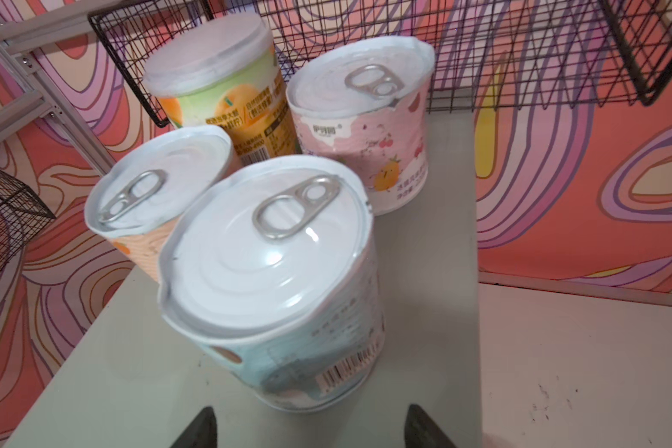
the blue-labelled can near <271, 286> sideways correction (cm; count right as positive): -0.9
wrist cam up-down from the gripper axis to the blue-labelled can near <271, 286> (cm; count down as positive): -4.3
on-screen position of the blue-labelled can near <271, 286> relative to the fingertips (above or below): above
